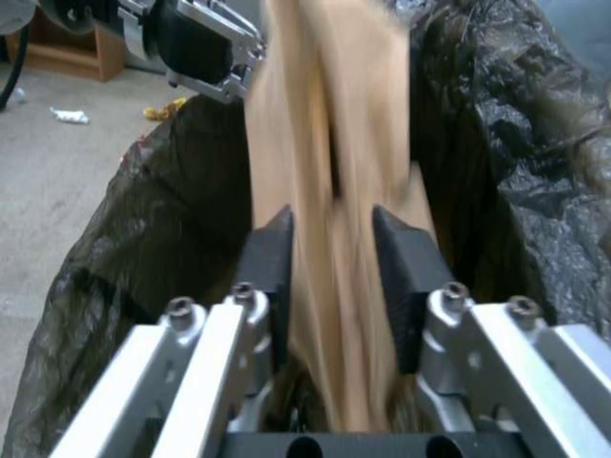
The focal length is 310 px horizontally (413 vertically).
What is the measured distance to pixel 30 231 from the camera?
678 millimetres

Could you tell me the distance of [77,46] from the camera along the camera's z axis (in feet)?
4.762

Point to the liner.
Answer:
(128, 210)

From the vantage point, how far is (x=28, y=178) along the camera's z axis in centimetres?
80.7

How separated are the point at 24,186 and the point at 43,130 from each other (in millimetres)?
303

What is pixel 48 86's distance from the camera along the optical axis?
1258mm

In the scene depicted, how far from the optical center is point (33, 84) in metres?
1.240

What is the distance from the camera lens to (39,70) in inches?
53.58

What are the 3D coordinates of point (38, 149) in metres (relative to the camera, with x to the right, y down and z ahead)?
(-0.791, -0.175, 0.910)

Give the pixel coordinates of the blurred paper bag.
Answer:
[331,177]

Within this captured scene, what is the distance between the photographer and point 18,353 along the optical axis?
0.489 metres

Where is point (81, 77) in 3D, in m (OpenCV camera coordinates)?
(-1.021, -0.513, 1.400)

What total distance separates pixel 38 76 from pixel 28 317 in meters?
1.184

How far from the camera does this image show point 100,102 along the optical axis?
1255 mm
